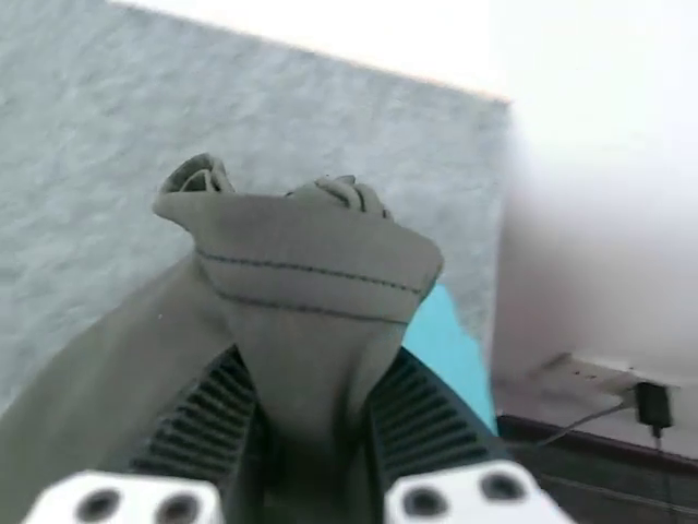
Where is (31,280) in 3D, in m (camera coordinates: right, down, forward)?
(-0.149, 0.012, 0.238)

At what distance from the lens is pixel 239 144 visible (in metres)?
0.285

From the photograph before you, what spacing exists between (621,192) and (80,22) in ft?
1.288

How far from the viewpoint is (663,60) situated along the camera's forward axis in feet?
0.955

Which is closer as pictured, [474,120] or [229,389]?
[229,389]

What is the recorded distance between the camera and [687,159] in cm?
33.3

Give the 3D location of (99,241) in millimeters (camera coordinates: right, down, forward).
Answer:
(-121, -7, 248)

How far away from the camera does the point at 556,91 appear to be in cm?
32.5

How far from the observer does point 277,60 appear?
31.5cm

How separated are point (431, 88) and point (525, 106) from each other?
7.2 cm

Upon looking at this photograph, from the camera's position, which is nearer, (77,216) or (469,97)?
(77,216)

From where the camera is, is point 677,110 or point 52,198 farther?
point 677,110

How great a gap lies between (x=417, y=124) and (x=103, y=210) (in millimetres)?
184

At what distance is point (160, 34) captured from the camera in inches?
12.47

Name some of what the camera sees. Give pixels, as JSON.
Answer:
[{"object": "teal shirt", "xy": [447, 349]}]

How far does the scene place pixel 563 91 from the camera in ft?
1.062

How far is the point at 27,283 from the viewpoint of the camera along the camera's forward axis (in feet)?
0.778
